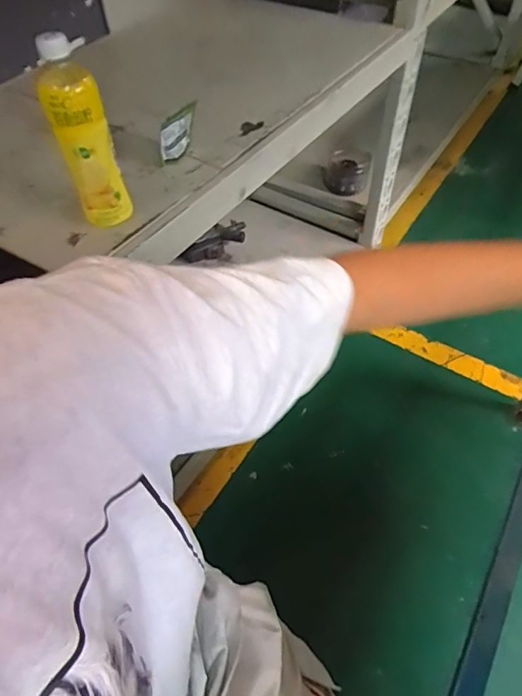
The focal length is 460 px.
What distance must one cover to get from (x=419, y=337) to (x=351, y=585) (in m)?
0.732

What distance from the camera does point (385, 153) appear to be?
123.4cm

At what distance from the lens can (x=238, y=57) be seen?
2.735ft

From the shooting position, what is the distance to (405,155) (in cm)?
164.4

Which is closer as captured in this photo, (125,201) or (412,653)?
(125,201)

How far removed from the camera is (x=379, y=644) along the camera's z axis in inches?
38.56

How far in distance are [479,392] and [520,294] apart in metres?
1.016

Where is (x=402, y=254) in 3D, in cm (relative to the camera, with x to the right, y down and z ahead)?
(11.2, -7.4, 36.4)

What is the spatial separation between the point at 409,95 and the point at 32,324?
120.5cm

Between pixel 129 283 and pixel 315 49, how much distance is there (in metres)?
0.914

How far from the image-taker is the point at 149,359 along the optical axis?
213mm

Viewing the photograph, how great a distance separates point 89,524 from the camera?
0.204 meters

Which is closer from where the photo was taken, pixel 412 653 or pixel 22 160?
pixel 22 160

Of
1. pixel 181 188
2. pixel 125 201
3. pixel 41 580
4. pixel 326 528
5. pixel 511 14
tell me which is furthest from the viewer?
pixel 511 14

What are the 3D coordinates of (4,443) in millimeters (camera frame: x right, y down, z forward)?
(-91, 34, 163)

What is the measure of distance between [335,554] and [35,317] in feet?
3.523

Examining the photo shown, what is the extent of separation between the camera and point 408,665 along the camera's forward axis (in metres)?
0.937

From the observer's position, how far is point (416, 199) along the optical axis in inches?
67.56

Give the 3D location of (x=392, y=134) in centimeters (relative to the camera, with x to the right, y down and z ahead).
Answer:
(34.0, -55.2, 119.4)

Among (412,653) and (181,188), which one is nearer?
(181,188)

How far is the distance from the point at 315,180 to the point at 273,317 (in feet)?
4.764

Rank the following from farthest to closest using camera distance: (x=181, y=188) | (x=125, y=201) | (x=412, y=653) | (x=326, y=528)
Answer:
1. (x=326, y=528)
2. (x=412, y=653)
3. (x=181, y=188)
4. (x=125, y=201)

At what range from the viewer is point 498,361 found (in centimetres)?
137.5
